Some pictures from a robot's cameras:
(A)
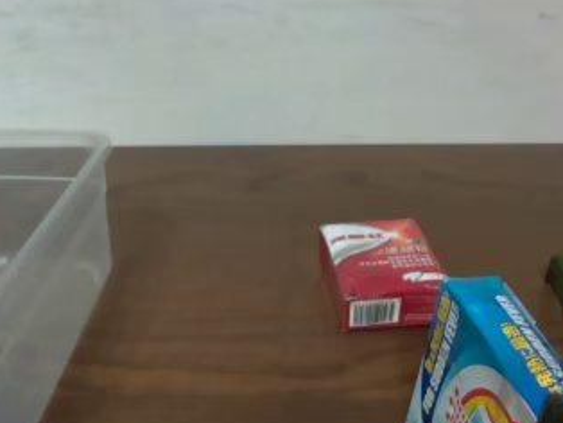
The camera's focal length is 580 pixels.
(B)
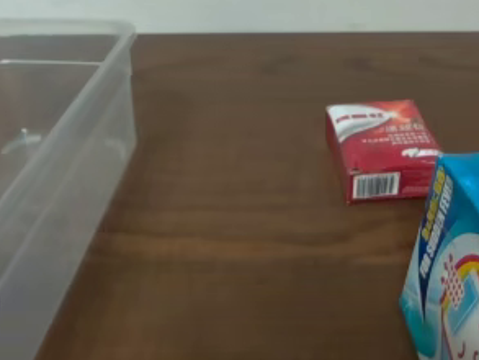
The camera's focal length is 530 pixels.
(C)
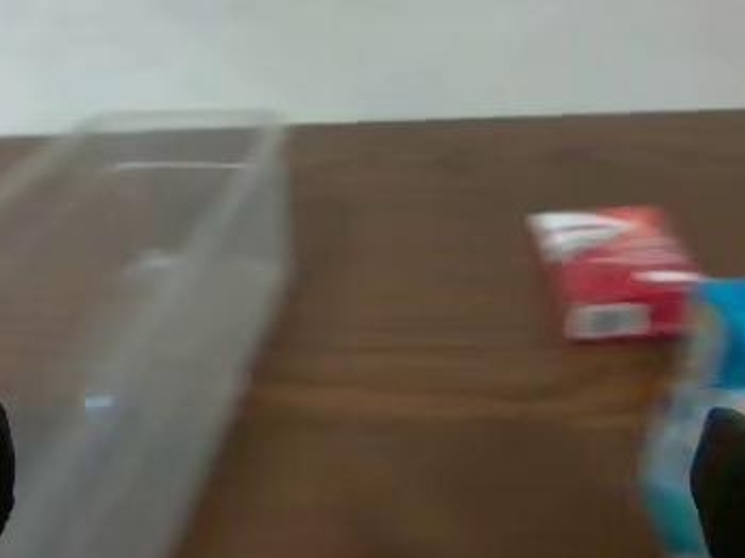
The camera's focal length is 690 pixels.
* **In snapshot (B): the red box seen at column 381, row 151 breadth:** 2.8 inches
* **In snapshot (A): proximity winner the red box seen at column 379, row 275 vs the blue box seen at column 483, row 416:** the blue box
